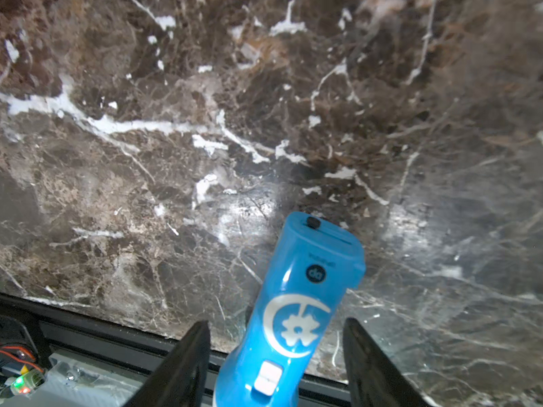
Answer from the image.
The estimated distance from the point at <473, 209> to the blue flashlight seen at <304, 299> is 8.0 centimeters.
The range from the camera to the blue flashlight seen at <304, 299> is 9.5 centimeters.
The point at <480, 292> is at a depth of 10.5 centimeters.
